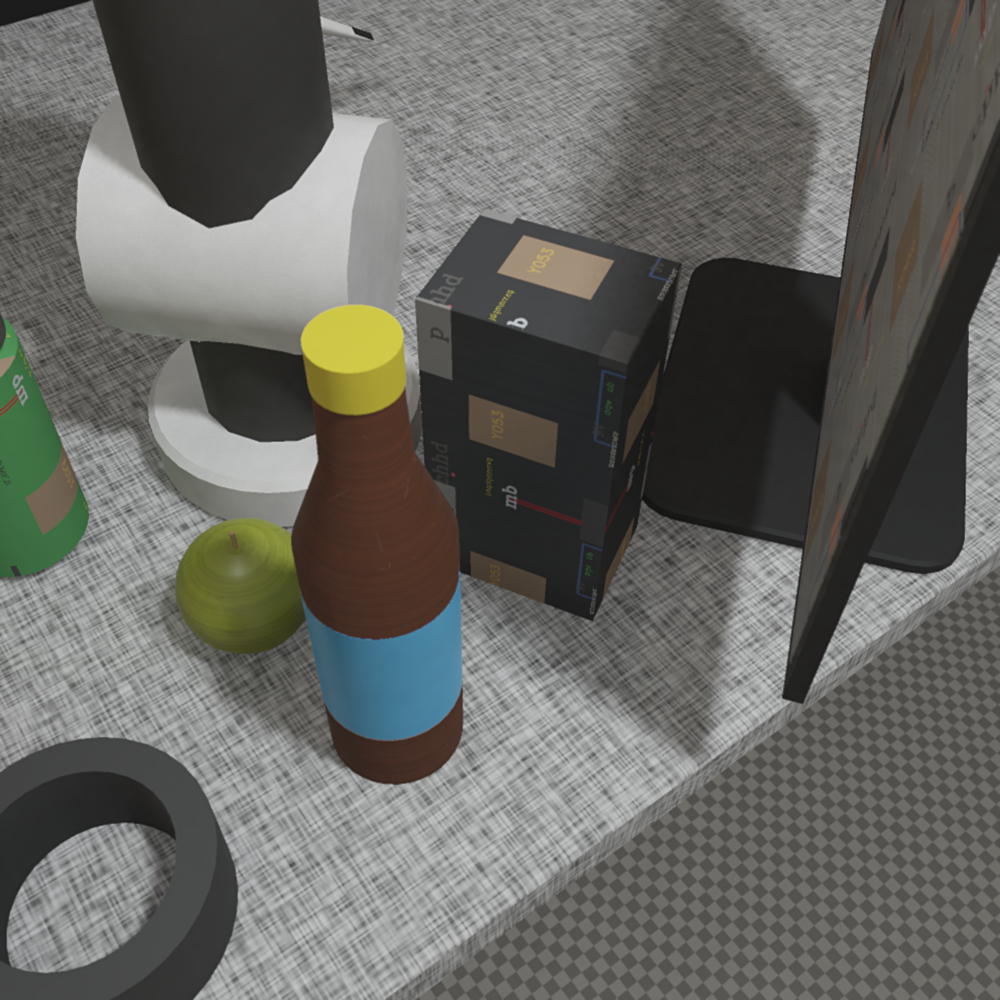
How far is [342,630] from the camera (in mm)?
397

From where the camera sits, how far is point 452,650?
43.3 centimetres

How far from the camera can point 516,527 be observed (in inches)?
20.16

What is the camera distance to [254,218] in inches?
18.24

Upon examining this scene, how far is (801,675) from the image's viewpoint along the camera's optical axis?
40.6cm

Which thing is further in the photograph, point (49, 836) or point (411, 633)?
point (49, 836)

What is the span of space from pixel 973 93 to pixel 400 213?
0.306 m

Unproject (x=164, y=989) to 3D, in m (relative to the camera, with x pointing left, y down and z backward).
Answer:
(0.121, 0.177, -0.403)

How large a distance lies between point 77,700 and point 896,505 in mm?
415

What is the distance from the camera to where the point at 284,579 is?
1.625ft

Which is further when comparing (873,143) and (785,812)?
(785,812)

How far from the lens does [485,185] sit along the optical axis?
0.776m

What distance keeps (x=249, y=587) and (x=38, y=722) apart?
11.8 cm

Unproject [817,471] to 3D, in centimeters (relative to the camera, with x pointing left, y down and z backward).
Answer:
(-13.5, -1.2, -47.2)

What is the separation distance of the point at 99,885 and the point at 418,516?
8.68 inches

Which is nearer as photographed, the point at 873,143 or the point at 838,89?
the point at 873,143

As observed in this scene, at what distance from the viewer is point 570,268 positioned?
1.463ft
